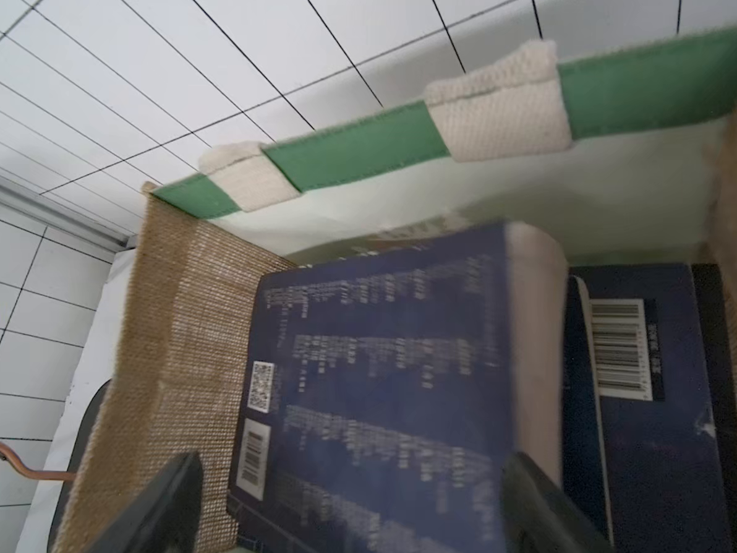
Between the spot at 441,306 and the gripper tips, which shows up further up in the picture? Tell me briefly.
The spot at 441,306 is further up in the picture.
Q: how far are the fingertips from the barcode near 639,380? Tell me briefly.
The gap is 0.136m.
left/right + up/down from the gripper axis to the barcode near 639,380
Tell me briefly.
Move 0.115m to the right and 0.034m down.
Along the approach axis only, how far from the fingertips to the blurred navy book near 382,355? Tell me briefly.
Looks like 0.080m.
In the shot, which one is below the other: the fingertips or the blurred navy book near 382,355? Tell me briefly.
In the shot, the fingertips are below the blurred navy book near 382,355.
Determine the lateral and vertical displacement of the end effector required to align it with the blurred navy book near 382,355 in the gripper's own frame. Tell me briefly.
It's 0.013m to the right and 0.037m down.
